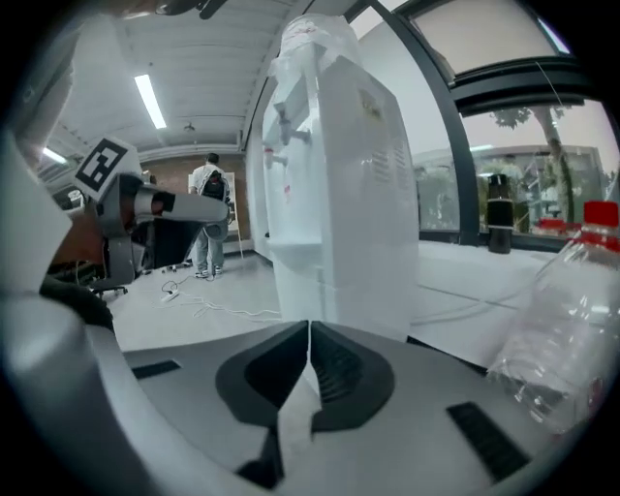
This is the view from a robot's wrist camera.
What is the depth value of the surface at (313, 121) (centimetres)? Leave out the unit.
15.9
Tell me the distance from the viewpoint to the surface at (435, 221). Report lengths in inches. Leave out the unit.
24.2
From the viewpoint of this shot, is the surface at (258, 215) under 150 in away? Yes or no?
yes
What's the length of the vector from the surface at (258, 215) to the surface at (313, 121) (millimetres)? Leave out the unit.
2617
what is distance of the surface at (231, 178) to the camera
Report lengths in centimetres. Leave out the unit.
290.2
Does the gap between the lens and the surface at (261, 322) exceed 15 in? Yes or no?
yes
